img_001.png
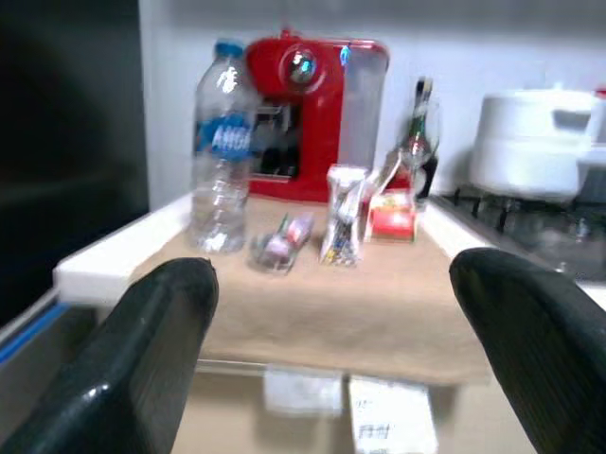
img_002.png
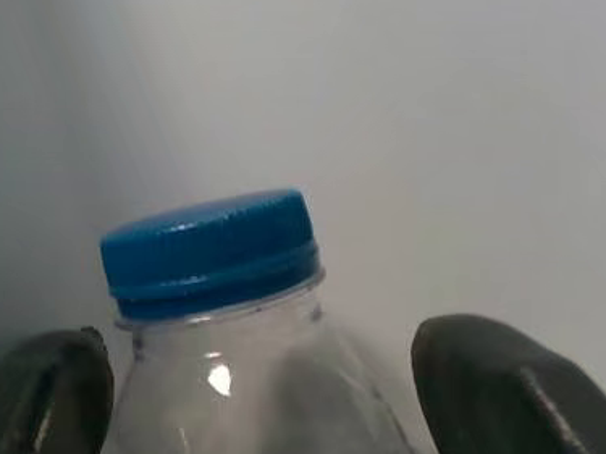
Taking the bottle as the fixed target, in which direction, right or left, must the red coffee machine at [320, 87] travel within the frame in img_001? left
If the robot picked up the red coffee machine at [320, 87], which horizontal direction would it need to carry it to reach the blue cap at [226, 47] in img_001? left
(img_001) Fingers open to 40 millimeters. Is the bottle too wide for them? yes
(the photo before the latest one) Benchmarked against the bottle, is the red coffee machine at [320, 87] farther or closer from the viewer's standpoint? farther
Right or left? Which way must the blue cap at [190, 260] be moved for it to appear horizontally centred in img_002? right
